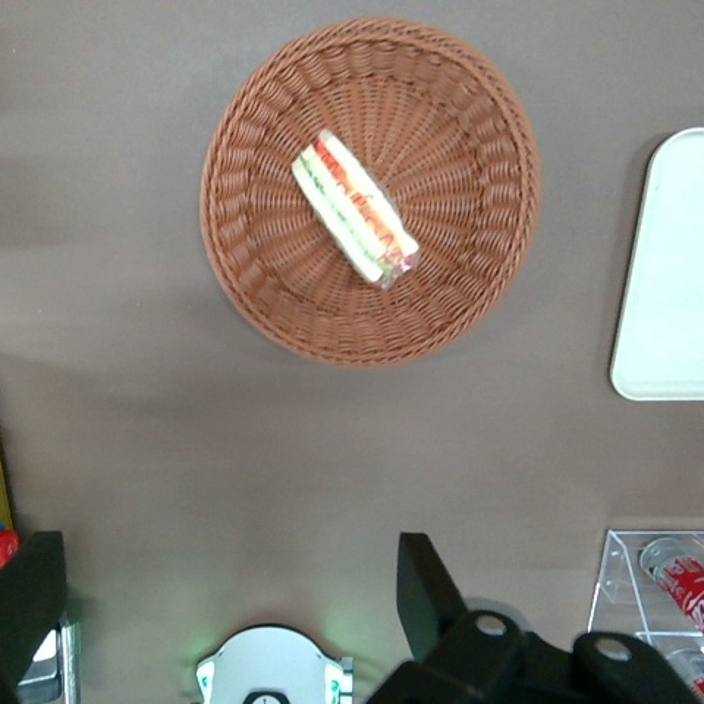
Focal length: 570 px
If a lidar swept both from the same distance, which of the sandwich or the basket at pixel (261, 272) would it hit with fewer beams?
the sandwich
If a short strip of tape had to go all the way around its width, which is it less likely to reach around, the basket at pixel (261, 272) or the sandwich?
the basket
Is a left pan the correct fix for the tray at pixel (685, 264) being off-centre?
no
